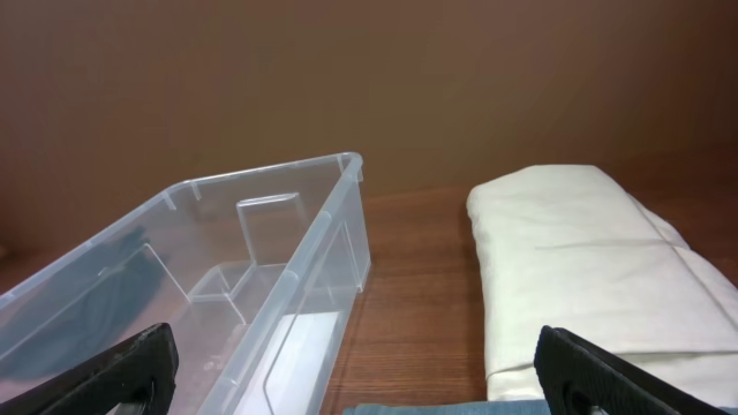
the white garment near (593, 270) lateral side relative to the gripper	right
end effector approach offset of the white garment near (593, 270) (cm)	18.7
